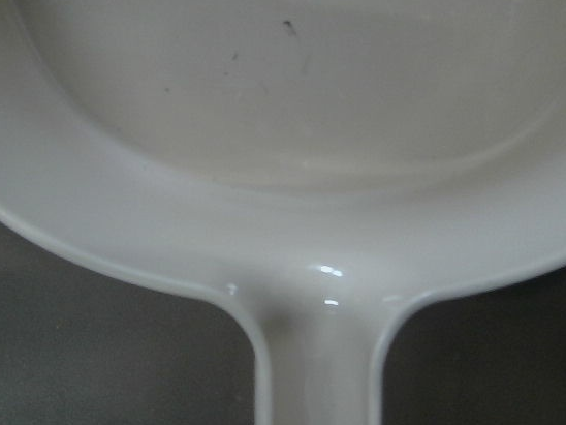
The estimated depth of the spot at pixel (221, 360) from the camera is 189 millimeters.
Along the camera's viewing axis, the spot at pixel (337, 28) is 162 millimeters out.
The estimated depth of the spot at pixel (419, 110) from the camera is 169 millimeters.
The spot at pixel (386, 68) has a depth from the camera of 165 millimeters.
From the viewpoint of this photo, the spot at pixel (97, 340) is 186 millimeters away.
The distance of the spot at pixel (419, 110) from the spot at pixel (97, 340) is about 149 millimeters.
